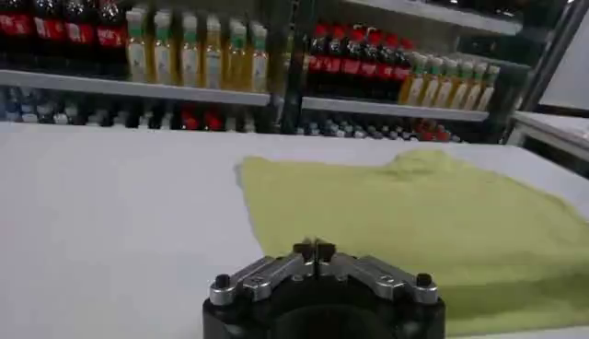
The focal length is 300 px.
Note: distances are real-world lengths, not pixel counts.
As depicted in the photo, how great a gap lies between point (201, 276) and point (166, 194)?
13.0cm

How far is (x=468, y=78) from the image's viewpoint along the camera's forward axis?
1262 millimetres

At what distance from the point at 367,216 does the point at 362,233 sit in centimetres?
3.9

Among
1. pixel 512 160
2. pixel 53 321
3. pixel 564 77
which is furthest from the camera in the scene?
pixel 564 77

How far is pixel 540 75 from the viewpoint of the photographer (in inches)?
83.82

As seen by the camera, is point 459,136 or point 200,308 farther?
point 459,136

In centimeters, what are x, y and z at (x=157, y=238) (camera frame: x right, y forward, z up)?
(-13.1, 28.7, -6.1)

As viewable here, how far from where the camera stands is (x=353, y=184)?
0.445 meters

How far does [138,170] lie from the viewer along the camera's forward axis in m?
0.382

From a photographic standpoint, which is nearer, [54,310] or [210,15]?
[54,310]

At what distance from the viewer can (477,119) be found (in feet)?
4.437

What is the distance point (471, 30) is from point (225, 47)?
123.1 cm

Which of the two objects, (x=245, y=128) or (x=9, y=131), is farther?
(x=245, y=128)

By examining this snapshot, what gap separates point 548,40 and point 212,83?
1.268 meters

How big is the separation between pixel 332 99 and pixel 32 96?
3.412 feet

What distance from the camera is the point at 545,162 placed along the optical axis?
2.311ft

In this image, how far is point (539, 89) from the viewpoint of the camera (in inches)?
86.43

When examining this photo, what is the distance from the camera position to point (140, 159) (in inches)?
15.90

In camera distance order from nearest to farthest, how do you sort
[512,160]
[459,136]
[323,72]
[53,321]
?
[53,321], [512,160], [323,72], [459,136]

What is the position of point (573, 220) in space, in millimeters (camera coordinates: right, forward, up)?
(415, 450, -70)

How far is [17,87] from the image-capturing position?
1.039m

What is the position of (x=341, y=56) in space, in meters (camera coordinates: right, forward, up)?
(0.165, 1.079, 0.415)

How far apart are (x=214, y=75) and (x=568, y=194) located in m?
0.943
